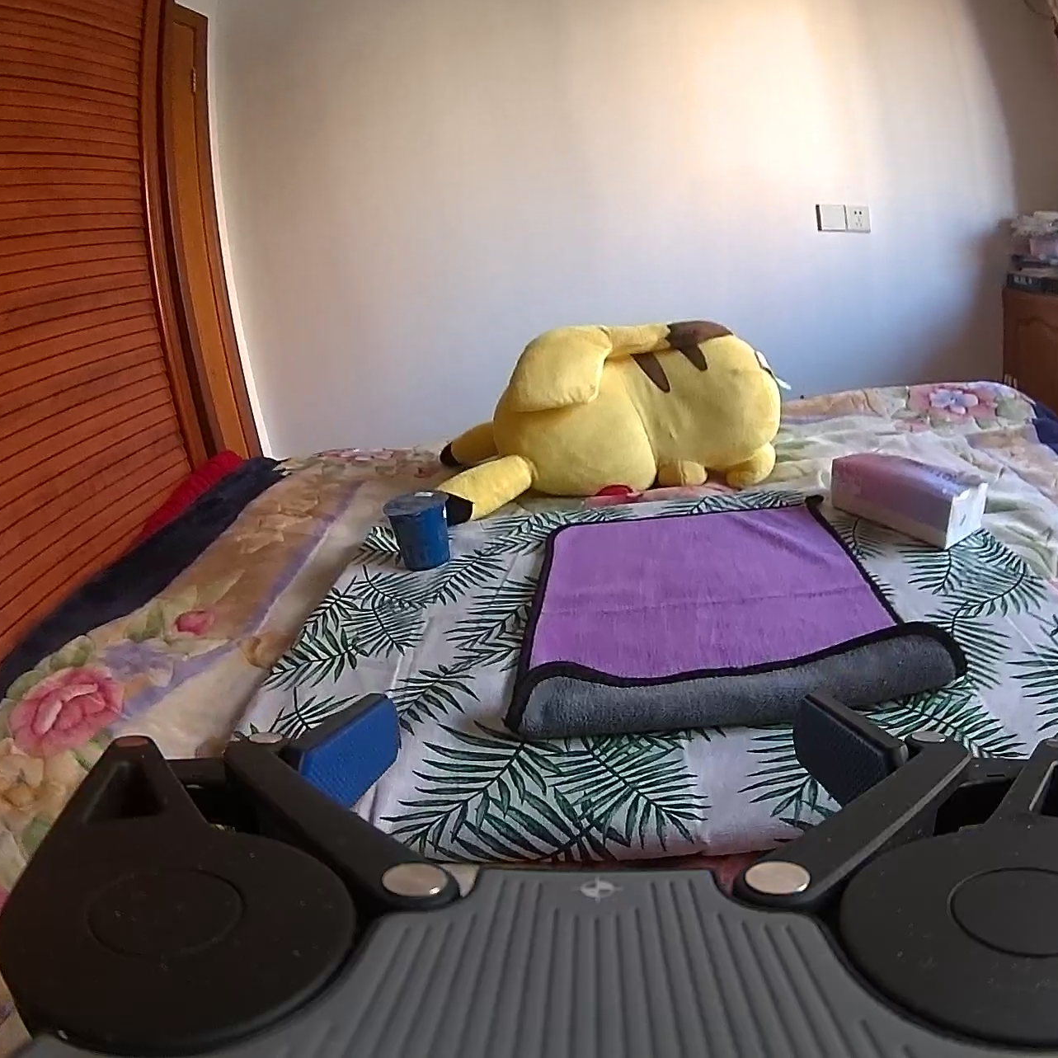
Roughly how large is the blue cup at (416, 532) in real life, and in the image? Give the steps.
Real size ≈ 7.9 cm
Edges: (415, 492), (418, 570)
Size in pixels = √((418 − 415)² + (570 − 492)²) = 78 px
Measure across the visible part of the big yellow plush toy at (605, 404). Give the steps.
Real size ≈ 21.3 cm
Edges: (596, 326), (615, 485)
Size in pixels = √((615 − 596)² + (485 − 326)²) = 160 px
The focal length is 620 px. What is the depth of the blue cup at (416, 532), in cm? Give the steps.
Distance from the camera = focal length × real size ÷ size in pixels = 620 × 7.9 ÷ 78 = 62.8 cm
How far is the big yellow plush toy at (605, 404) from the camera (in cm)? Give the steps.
Distance from the camera = focal length × real size ÷ size in pixels = 620 × 21.3 ÷ 160 = 82.5 cm
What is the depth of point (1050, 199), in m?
1.400
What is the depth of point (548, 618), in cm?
48.9
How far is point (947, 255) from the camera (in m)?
1.547
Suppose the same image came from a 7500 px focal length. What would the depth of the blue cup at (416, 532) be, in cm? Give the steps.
Distance from the camera = focal length × real size ÷ size in pixels = 7500 × 7.9 ÷ 78 = 759.6 cm
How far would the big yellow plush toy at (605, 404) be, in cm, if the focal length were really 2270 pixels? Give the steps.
Distance from the camera = focal length × real size ÷ size in pixels = 2270 × 21.3 ÷ 160 = 302.2 cm
